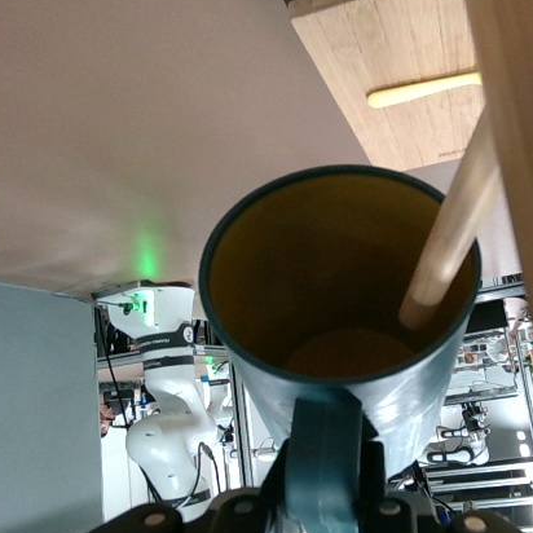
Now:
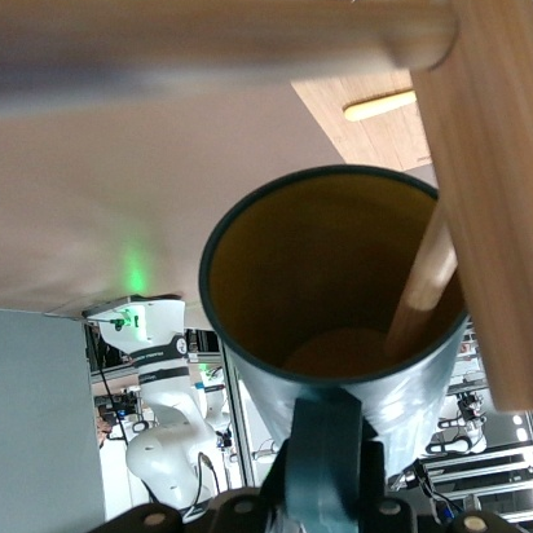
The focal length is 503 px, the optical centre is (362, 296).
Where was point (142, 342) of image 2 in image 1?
[150, 327]
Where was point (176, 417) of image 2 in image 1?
[178, 405]
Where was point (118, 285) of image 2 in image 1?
[129, 268]
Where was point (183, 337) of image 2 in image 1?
[190, 325]
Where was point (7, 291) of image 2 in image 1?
[18, 267]
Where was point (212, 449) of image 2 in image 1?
[213, 441]
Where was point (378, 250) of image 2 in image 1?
moved
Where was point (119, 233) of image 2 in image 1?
[132, 213]
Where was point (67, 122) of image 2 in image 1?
[86, 90]
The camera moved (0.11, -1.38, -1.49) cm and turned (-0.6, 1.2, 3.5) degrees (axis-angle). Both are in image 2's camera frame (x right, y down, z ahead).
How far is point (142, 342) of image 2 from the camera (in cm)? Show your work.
Same point in image 1: (150, 327)
Lens distortion: small
Without the rotation = (150, 327) rotated by (0.6, -1.2, -3.5) degrees = (140, 335)
Shift in y = 335 − 342 = -7 px, too small to triangulate
Depth by eye ≈ 112.5 cm
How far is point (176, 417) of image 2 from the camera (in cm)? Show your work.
Same point in image 1: (178, 405)
Lens distortion: small
Without the rotation = (178, 405) rotated by (0.6, -1.2, -3.5) degrees = (173, 412)
Shift in y = 412 − 417 = -5 px, too small to triangulate
Depth by eye ≈ 113.2 cm
